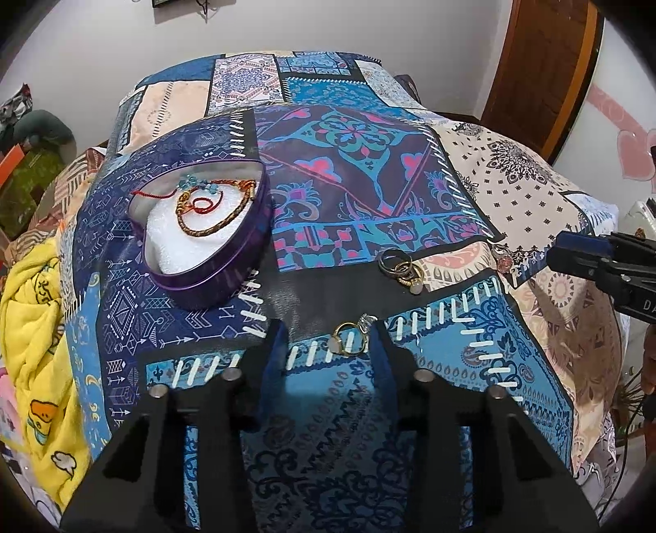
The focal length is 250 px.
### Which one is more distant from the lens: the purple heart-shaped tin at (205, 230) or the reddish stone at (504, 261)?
Looks like the reddish stone.

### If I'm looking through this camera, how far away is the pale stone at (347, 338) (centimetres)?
12.7 cm or so.

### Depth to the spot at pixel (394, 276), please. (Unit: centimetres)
Estimated at 15.5 cm.

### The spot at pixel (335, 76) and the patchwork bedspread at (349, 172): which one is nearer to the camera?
The patchwork bedspread at (349, 172).

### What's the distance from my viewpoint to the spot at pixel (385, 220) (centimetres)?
The depth is 18.9 cm.

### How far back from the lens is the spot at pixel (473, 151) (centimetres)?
Around 25.0 cm.

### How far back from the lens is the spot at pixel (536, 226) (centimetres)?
Approximately 17.3 cm.

